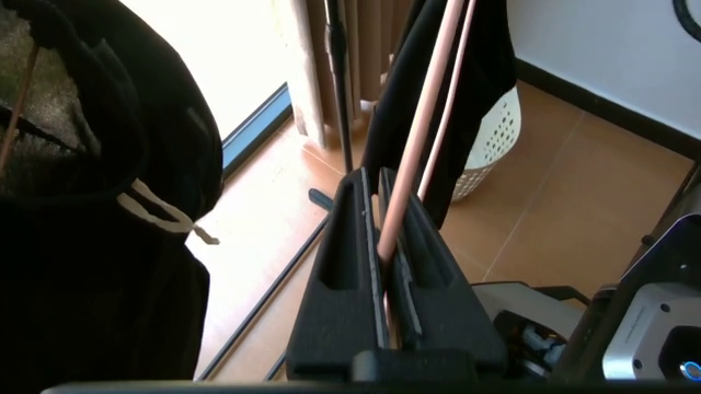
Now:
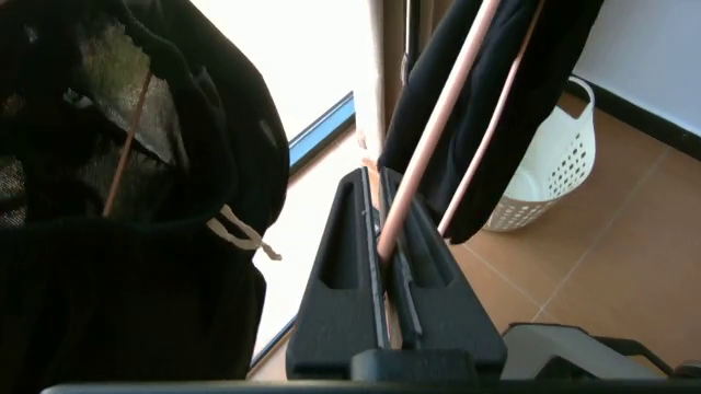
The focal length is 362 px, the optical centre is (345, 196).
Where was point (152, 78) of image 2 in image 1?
[41, 51]
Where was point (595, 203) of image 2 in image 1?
[527, 167]
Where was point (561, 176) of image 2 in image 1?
[494, 145]
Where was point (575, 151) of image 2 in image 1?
[504, 120]
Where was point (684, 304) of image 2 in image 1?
[607, 250]
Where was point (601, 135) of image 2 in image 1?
[527, 103]
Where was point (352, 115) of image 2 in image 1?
[289, 104]
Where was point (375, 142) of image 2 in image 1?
[314, 126]
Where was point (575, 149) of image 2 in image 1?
[504, 118]
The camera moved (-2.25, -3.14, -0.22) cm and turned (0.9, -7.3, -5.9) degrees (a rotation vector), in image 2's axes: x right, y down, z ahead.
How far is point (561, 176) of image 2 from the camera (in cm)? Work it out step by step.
Match in image 1: (494, 145)
Lens distortion: small
With the camera's turn undone = (494, 145) rotated by (-0.9, 7.3, 5.9) degrees = (555, 167)
Disparity in y = 167 - 176 = -9 px, too small to triangulate
Depth by eye ≈ 116.4 cm
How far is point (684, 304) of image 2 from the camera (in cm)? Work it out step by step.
Match in image 1: (607, 250)
Lens distortion: too large to triangulate
Depth by eye ≈ 109.4 cm
